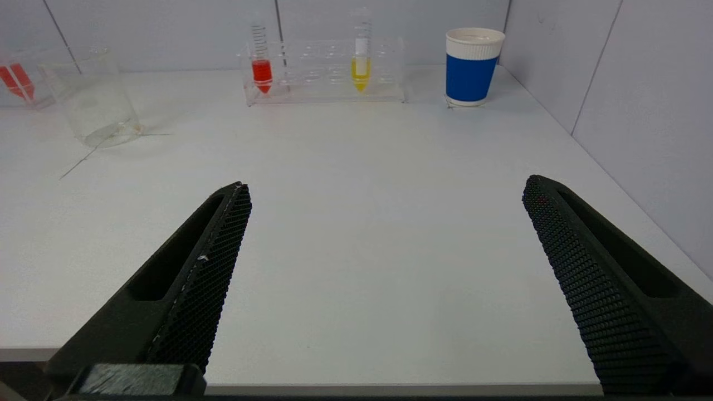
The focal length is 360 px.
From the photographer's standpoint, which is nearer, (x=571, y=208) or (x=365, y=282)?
(x=571, y=208)

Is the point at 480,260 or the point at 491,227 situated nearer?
the point at 480,260

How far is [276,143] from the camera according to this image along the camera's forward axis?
447mm

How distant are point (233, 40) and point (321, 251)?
52.3 centimetres

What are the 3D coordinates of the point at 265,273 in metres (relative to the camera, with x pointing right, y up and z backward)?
(-0.073, -0.053, -0.285)

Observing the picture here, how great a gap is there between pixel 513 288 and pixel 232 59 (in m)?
0.63

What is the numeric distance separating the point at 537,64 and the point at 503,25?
158 millimetres

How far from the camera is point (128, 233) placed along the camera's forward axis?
324 millimetres

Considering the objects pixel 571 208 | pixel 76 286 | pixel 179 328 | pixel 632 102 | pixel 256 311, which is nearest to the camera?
pixel 179 328

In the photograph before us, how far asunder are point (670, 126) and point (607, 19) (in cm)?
14.5

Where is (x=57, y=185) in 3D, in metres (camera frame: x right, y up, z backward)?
(-0.325, 0.022, -0.388)

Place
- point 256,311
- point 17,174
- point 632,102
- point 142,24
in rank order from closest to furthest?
point 256,311, point 632,102, point 17,174, point 142,24

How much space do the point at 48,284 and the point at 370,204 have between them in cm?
26.9

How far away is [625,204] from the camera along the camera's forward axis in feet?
1.12

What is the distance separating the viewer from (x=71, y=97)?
1.332ft

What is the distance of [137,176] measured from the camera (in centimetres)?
39.8

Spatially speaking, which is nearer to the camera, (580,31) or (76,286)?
(76,286)

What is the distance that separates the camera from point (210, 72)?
0.67m

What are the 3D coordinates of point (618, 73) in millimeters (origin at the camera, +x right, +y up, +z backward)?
(259, 131, -358)

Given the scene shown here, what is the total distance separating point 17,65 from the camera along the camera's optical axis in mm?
567

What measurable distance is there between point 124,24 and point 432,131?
57.9 cm

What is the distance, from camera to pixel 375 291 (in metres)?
0.27

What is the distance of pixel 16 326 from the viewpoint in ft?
0.82
